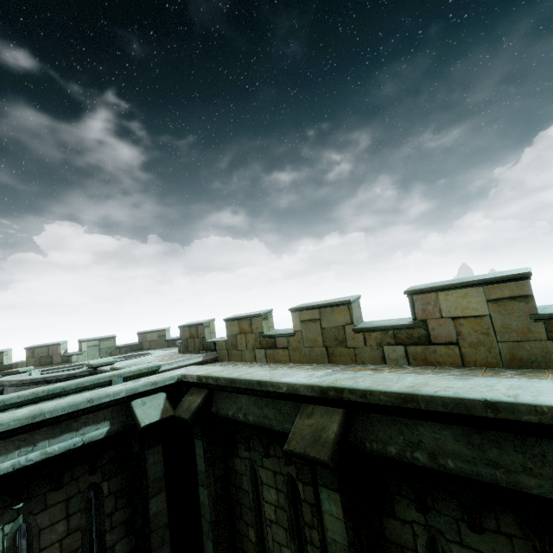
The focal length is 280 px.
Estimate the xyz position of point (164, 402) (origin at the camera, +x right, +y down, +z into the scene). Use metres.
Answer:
(-2.45, 2.75, 6.04)

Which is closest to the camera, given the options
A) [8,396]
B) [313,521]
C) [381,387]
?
[381,387]

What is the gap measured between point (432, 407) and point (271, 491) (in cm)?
371

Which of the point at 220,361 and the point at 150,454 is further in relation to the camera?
the point at 220,361

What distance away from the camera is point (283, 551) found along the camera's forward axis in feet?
15.8

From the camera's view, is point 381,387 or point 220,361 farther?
point 220,361

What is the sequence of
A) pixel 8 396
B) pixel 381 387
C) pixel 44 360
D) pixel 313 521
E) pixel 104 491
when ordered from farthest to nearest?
pixel 44 360 → pixel 8 396 → pixel 104 491 → pixel 313 521 → pixel 381 387

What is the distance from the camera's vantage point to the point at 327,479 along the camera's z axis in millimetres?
3678

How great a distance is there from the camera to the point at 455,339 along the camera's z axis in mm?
6078

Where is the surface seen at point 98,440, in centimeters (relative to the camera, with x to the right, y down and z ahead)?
(-346, 319, 539)

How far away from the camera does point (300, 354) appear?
902 cm

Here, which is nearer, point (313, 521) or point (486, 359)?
point (313, 521)

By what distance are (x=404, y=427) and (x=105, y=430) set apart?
548cm

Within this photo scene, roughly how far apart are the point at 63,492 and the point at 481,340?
28.1 ft

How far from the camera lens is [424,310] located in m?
6.51

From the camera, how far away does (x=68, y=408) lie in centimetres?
500

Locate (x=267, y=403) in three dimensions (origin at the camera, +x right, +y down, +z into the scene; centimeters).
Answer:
(-16, 220, 480)

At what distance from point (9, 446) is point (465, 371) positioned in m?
8.33

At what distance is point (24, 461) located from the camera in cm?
456

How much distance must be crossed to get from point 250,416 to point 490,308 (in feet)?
17.3

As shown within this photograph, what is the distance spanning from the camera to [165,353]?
1588 cm

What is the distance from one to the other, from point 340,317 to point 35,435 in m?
7.00

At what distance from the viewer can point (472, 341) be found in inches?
231
